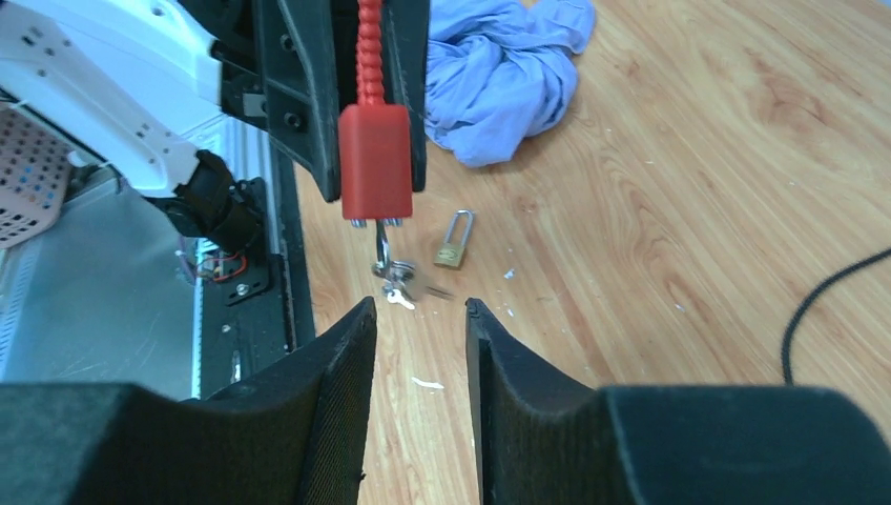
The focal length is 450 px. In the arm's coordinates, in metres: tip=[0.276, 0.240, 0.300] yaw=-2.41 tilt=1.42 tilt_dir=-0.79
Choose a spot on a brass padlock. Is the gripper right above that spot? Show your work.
Brass padlock: pixel (450, 255)
Where the gripper would land: (533, 441)
Offset right in the image ~ -0.070 m
Offset up in the image ~ 0.191 m
Image right, in the arm's axes = (cos(yaw), sin(yaw)) = (cos(-2.41), sin(-2.41)) = (-0.744, -0.668)
Image up, in the arm's axes = (-sin(yaw), cos(yaw)) = (0.668, -0.744)
Move = offset right * image right + offset up * image up = -0.070 * (-0.744, -0.668) + 0.191 * (0.668, -0.744) = (0.180, -0.095) m
New position = tip + move = (0.276, 0.240) + (0.180, -0.095) = (0.456, 0.145) m
Length of the move = sqrt(0.180**2 + (-0.095)**2) = 0.204 m
Lined up (within 0.02 m)? 0.204 >= 0.02, so no
